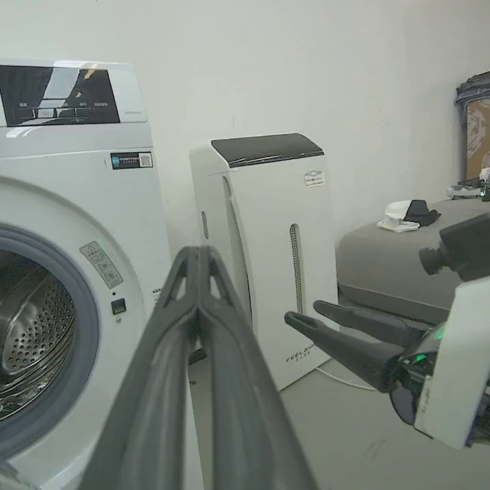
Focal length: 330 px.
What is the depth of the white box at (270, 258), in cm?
98.1
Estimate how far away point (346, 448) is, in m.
0.775
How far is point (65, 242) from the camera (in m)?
0.483
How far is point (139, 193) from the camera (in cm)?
51.9
